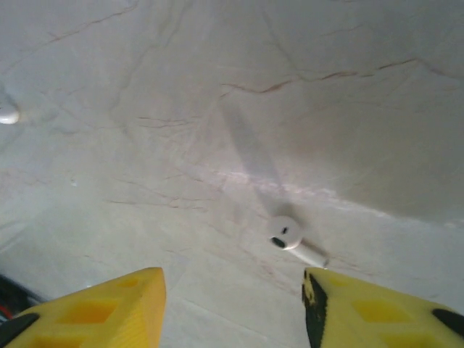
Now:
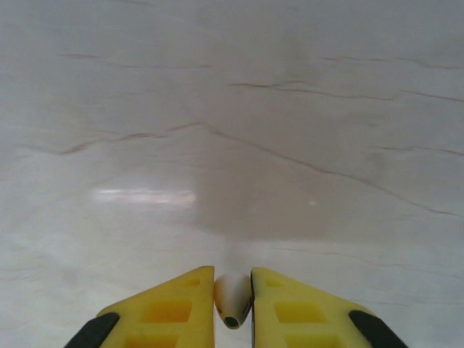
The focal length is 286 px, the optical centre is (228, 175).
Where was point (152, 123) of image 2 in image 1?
[360, 61]
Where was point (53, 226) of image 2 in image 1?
[233, 162]
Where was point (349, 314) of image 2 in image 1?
on the gripper
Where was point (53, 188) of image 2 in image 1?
[242, 125]
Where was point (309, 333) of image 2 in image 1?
on the gripper
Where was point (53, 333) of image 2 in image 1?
[208, 263]
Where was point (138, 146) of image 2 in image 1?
[338, 85]
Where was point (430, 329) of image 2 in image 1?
out of view
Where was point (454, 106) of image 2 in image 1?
out of view
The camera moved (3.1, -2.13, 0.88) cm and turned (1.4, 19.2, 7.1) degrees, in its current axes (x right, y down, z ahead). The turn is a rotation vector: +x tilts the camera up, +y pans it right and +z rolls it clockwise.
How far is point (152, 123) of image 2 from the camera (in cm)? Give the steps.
In image 1: (360, 61)
Lens distortion: small
With the camera's turn undone = (360, 61) rotated by (-1.4, -19.2, -7.1) degrees = (243, 69)
Disparity in x = 243 - 152 = 91 px
Pixels from centre = 243 - 228 = 15 px
Depth = (focal length * move right - pixels from centre * move ahead) / disparity = (286 * 3.1 - 15 * 0.88) / 91 = (886.6 - 13.2) / 91 = 873.4 / 91 = 9.6 cm
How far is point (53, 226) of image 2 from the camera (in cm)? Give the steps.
In image 1: (233, 162)
Lens distortion: small
With the camera's turn undone = (233, 162) rotated by (-1.4, -19.2, -7.1) degrees = (133, 174)
Disparity in x = 133 - 53 = 80 px
Pixels from centre = 133 - 228 = -95 px
Depth = (focal length * move right - pixels from centre * move ahead) / disparity = (286 * 3.1 - (-95) * 0.88) / 80 = (886.6 - (-83.6)) / 80 = 970.2 / 80 = 12.1 cm
